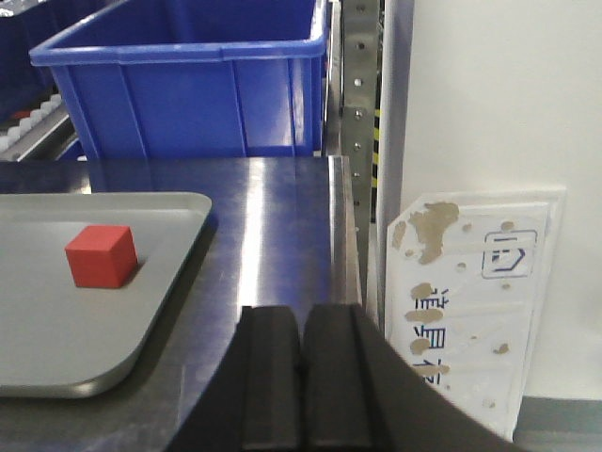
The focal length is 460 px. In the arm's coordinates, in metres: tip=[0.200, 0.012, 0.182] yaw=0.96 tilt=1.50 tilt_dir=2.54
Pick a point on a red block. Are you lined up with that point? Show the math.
Red block: at (102, 255)
Where the gripper would land if lowered vertically: (301, 323)
Offset right in the image ≈ -0.152 m
Offset up in the image ≈ 0.198 m
Image right, in the arm's axes = (cos(yaw), sin(yaw)) = (cos(0.96), sin(0.96)) = (0.574, 0.819)
Image up, in the arm's axes = (-sin(yaw), cos(yaw)) = (-0.819, 0.574)
Move = offset right * image right + offset up * image up = -0.152 * (0.574, 0.819) + 0.198 * (-0.819, 0.574) = (-0.249, -0.011) m
New position = tip + move = (0.200, 0.012) + (-0.249, -0.011) = (-0.049, 0.001) m
Distance to move = sqrt((-0.249)^2 + (-0.011)^2) = 0.249 m
Lined up (within 0.02 m)? 0.249 >= 0.02, so no
